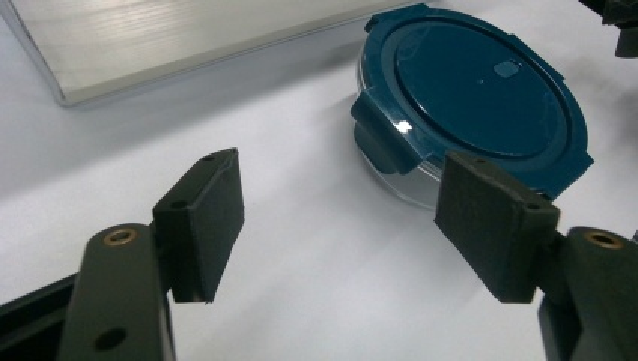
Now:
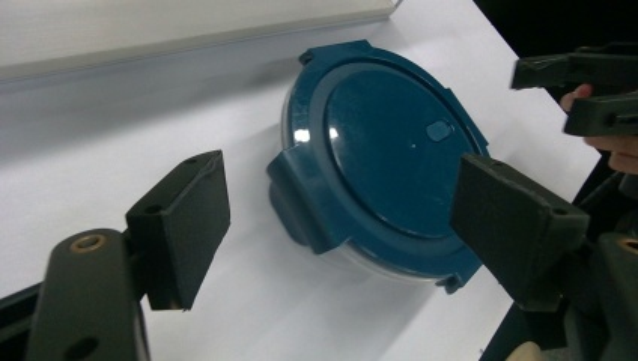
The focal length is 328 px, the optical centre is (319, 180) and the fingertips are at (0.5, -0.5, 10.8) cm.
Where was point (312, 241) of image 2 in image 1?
[398, 164]
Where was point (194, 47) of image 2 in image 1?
[273, 42]
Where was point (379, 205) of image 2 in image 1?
[458, 130]
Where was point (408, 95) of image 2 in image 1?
[471, 42]
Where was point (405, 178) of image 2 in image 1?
[478, 108]
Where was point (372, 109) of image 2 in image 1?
[437, 56]
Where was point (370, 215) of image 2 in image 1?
[450, 140]
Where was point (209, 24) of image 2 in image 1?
[284, 21]
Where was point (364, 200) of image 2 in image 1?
[442, 127]
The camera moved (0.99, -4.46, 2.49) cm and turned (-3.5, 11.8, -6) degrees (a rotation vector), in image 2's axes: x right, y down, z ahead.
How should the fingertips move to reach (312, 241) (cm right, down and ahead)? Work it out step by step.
Same point in image 1: (398, 164)
Lens distortion: small
With the camera's turn undone = (398, 164) rotated by (3.5, -11.8, 6) degrees = (331, 149)
Parallax in y = 149 - 241 = -92 px
Pixels from centre = 149 - 180 = -31 px
Depth = (focal length * move down - pixels from centre * move ahead) / parallax = (328 * (-4.46) - (-31) * 2.49) / (-92) = (-1462.88 - (-77.19)) / (-92) = -1385.69 / (-92) = 15.1 cm
Right of the camera = (x - centre x) * depth / focal length = (312 - 319) * 15.1 / 328 = -0.3 cm
Down from the camera = (y - centre y) * depth / focal length = (241 - 180) * 15.1 / 328 = 2.8 cm
Offset = (right, down, depth) - fingertips = (-0.3, 2.8, 15.1) - (0.5, -0.5, 10.8) = (-0.8, 3.3, 4.3) cm
If I closed now, would that point be between the fingertips? no
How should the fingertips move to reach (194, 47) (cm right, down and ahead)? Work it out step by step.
Same point in image 1: (273, 42)
Lens distortion: small
With the camera's turn undone = (273, 42) rotated by (3.5, -11.8, 6) degrees = (216, 2)
Parallax in y = 2 - 47 = -45 px
Pixels from centre = 2 - 180 = -178 px
Depth = (focal length * move down - pixels from centre * move ahead) / parallax = (328 * (-4.46) - (-178) * 2.49) / (-45) = (-1462.88 - (-443.22)) / (-45) = -1019.66 / (-45) = 22.7 cm
Right of the camera = (x - centre x) * depth / focal length = (194 - 319) * 22.7 / 328 = -8.7 cm
Down from the camera = (y - centre y) * depth / focal length = (47 - 180) * 22.7 / 328 = -9.2 cm
Offset = (right, down, depth) - fingertips = (-8.7, -9.2, 22.7) - (0.5, -0.5, 10.8) = (-9.2, -8.7, 11.9) cm
If I closed now, would that point be between the fingertips? no
